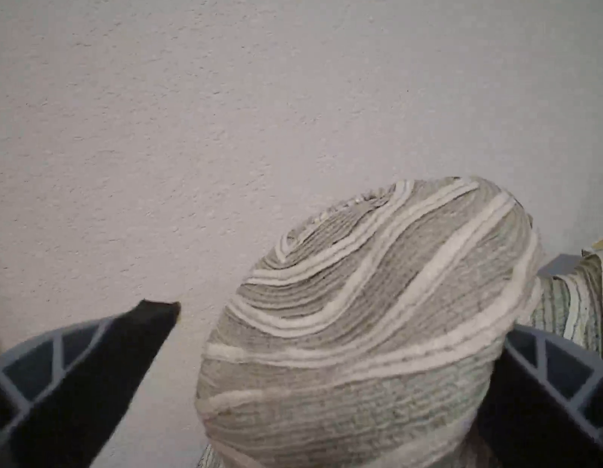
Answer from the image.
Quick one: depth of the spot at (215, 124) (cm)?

About 26.6 cm

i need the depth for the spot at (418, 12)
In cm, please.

About 31.7 cm

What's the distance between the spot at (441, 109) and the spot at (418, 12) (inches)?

About 3.7 in

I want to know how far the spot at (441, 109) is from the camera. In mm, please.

About 338 mm

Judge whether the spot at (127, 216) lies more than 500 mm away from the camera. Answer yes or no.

No

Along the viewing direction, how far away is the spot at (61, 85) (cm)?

About 22.5 cm

